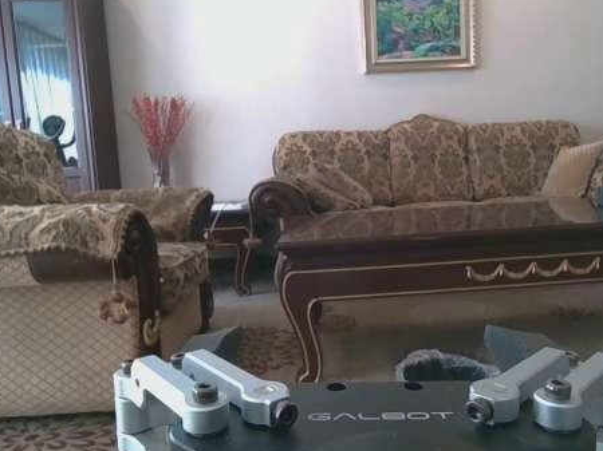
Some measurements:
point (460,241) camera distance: 1.65 meters
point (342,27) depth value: 3.61 meters
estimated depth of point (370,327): 2.33 meters
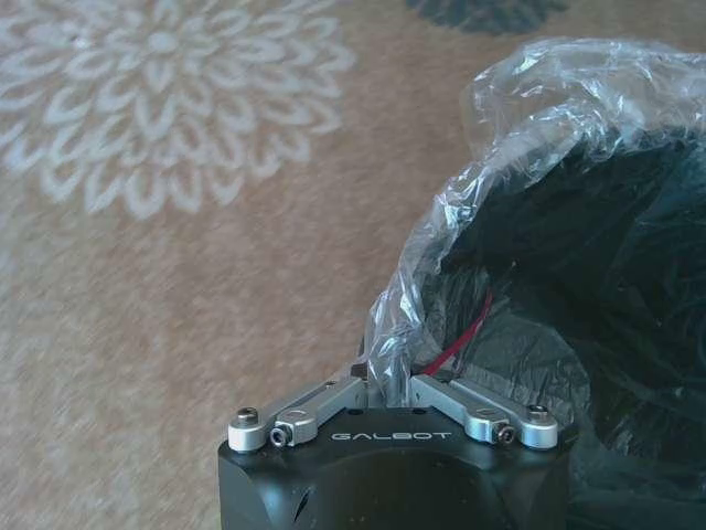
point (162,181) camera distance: 0.46 meters
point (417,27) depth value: 0.57 meters
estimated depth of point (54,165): 0.44 meters
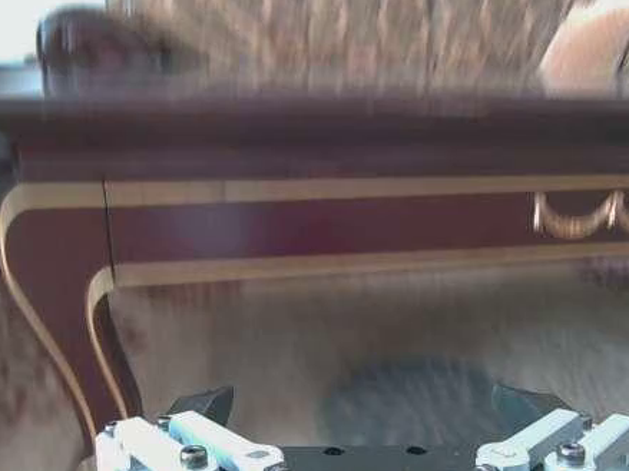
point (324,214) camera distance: 0.63 meters
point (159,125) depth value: 0.55 meters
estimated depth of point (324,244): 0.64 meters
